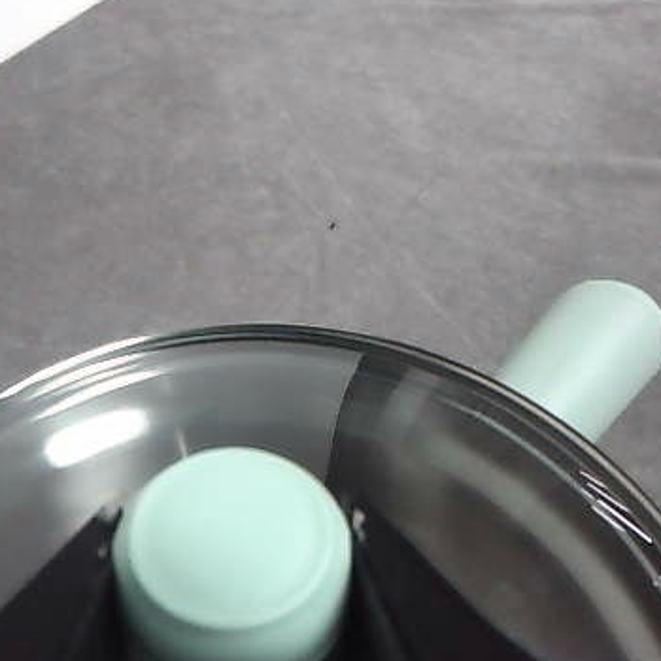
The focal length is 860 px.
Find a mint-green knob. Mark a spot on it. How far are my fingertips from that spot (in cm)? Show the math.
Where the fingertips would meet: at (240, 528), depth: about 12.3 cm
Mint-green knob: at (233, 539), depth: about 10.8 cm
Forward = object depth - fingertip depth = 10.8 - 12.3 = -1.5 cm
Right of the fingertips: about -0.1 cm
Down from the fingertips: about -0.2 cm
Straight-line distance = sqrt(forward^2 + right^2 + down^2) = sqrt((-1.5)^2 + (-0.1)^2 + (-0.2)^2) = 1.5 cm
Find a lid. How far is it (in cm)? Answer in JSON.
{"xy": [544, 537], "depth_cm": 17.0}
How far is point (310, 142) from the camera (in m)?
0.516
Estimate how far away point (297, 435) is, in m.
0.191
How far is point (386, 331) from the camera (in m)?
0.399
